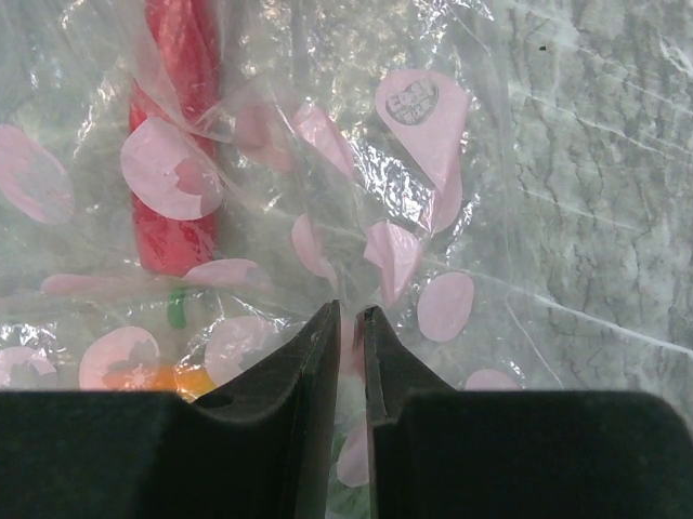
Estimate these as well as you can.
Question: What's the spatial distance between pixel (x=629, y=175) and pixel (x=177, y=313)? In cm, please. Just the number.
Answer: 19

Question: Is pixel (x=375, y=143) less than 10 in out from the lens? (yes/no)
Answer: yes

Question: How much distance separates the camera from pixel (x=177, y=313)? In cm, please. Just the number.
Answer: 18

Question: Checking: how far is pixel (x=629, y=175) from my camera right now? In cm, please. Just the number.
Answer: 19

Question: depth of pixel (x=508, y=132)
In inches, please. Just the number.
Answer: 7

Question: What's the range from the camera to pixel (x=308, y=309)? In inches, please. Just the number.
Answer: 7

